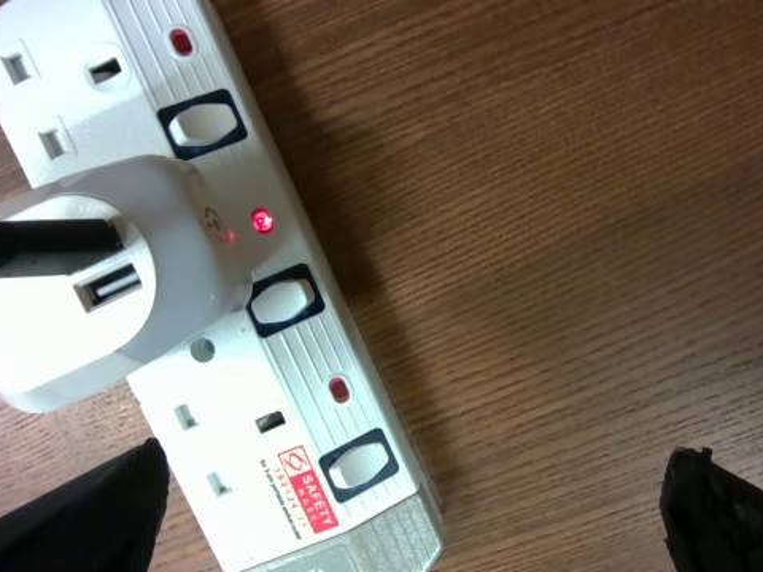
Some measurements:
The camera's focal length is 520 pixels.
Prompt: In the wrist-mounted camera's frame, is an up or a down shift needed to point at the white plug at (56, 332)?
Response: up

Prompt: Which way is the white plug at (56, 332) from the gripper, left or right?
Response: left

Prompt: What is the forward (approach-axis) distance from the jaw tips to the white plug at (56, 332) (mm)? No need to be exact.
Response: 27 mm

